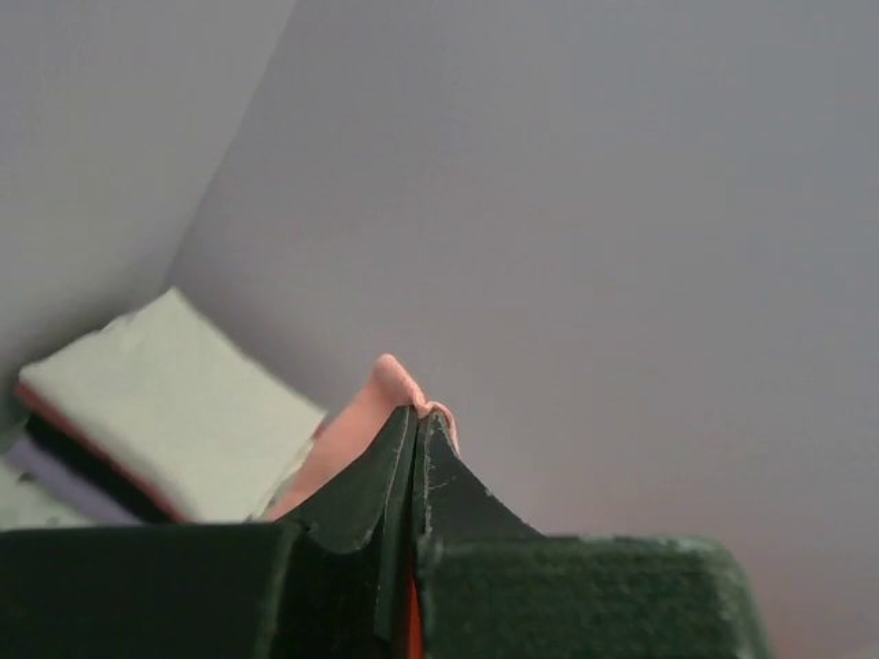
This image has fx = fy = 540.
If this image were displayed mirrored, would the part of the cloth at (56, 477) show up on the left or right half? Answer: Right
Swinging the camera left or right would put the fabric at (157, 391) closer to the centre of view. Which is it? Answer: Left
